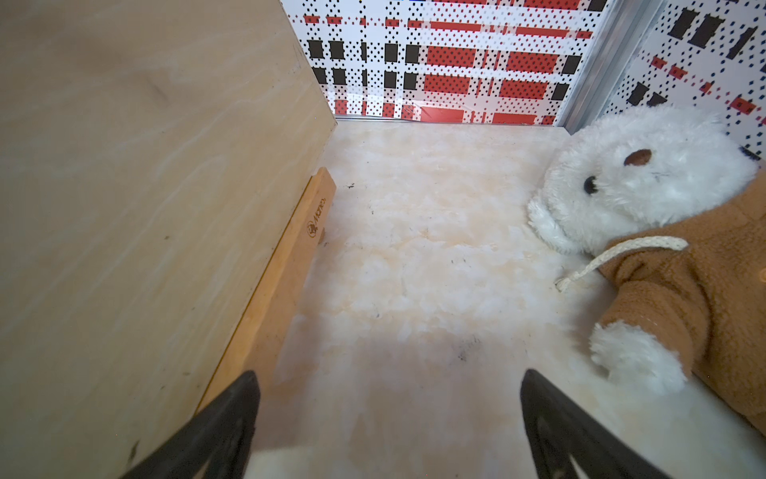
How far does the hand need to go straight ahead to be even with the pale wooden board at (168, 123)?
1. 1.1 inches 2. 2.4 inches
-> 2
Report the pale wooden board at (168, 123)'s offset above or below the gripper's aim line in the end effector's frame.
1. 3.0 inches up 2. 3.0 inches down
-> 1
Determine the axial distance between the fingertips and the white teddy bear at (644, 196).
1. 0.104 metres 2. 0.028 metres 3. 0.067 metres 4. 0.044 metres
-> 1
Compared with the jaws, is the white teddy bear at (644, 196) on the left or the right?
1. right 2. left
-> 1
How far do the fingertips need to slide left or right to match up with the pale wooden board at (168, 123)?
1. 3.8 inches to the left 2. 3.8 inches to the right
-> 1
